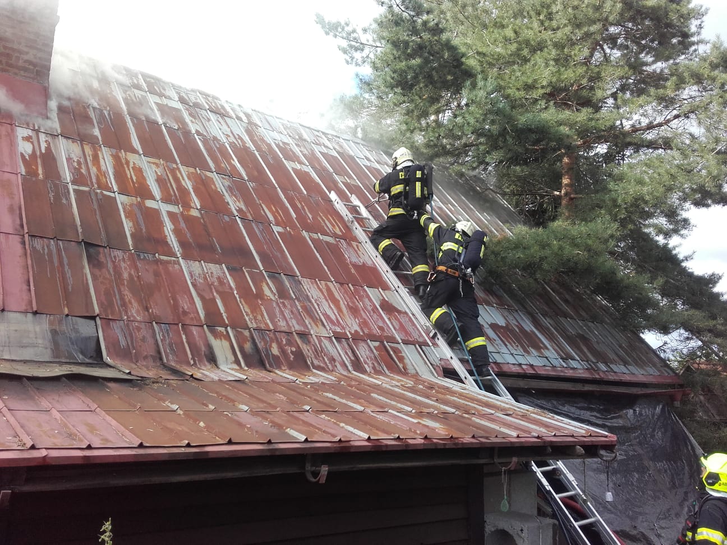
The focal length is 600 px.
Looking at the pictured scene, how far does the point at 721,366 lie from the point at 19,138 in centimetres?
1132

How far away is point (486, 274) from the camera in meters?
8.49

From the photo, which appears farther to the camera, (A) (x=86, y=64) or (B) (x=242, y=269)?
(A) (x=86, y=64)

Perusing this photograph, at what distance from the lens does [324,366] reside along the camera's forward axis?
16.3 feet

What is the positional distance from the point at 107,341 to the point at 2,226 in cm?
122

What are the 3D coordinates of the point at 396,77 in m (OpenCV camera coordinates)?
(0.53, -3.14, 9.74)

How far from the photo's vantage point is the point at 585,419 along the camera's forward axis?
803 centimetres

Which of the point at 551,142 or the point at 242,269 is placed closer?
the point at 242,269

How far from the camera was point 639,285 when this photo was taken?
31.4ft

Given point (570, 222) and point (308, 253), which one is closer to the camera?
point (308, 253)

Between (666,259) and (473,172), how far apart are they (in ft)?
13.8

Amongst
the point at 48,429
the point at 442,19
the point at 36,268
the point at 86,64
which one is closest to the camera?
the point at 48,429

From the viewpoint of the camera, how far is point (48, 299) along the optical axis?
4.03 meters

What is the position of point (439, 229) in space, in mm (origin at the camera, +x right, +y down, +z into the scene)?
(928, -524, 7375)

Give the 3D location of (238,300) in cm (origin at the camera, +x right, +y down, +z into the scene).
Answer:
(-106, 24, 511)

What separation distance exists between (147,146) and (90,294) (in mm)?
2761

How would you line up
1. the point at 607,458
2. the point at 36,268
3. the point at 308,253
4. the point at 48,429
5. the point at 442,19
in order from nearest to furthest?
the point at 48,429 < the point at 36,268 < the point at 607,458 < the point at 308,253 < the point at 442,19

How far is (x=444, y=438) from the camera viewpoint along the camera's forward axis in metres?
3.62

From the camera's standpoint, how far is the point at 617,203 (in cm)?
993

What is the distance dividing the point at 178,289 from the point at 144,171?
1.83 m

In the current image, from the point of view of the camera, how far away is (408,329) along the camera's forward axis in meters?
6.11

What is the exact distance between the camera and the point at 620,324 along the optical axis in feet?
33.1

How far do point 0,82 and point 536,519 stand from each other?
20.6ft
